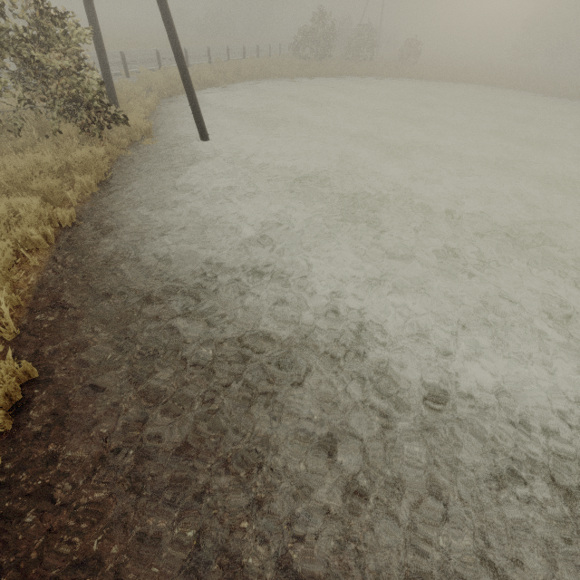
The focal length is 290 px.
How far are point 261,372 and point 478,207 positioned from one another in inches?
299

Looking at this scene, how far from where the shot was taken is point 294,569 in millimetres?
2219

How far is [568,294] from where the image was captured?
17.3 feet

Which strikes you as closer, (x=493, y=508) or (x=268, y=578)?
(x=268, y=578)

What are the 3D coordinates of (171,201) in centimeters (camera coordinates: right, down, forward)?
(-257, -192, 629)

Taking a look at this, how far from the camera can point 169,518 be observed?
237 centimetres

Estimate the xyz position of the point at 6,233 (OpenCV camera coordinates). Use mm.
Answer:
(-4463, -893, 4570)

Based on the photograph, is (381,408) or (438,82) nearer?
(381,408)

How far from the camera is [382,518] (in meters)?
2.52

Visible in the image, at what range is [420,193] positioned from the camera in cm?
804

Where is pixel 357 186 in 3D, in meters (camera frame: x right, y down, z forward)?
(1.86, -2.86, 8.00)

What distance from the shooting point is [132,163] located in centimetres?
753

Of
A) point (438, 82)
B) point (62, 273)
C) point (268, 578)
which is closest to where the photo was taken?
point (268, 578)

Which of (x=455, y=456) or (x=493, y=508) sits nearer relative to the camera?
(x=493, y=508)

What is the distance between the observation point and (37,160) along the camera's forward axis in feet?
18.9

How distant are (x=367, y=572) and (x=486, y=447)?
1.77 meters

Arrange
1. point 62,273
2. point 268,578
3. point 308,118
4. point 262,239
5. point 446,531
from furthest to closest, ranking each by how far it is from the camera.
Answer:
1. point 308,118
2. point 262,239
3. point 62,273
4. point 446,531
5. point 268,578

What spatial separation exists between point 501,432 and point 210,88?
18934mm

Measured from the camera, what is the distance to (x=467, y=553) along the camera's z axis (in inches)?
94.4

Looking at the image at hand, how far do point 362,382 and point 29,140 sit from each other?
921cm

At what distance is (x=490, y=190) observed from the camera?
8672 mm

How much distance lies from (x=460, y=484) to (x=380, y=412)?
92cm

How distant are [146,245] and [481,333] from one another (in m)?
5.59
